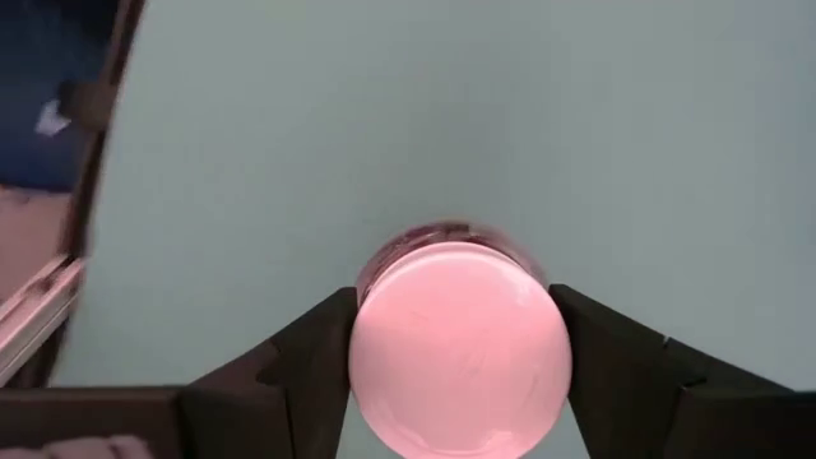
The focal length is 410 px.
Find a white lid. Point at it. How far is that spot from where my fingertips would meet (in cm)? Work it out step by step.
Where the fingertips would meet: pixel (449, 301), depth ≈ 10.9 cm
White lid: pixel (460, 351), depth ≈ 8.5 cm
Forward = object depth - fingertip depth = 8.5 - 10.9 = -2.4 cm
Right of the fingertips ≈ 0.0 cm
Down from the fingertips ≈ 0.6 cm
Straight-line distance = sqrt(forward^2 + right^2 + down^2) = sqrt((-2.4)^2 + 0.0^2 + 0.6^2) = 2.5 cm
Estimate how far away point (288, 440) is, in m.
0.060
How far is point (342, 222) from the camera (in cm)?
23.4
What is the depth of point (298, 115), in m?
0.234
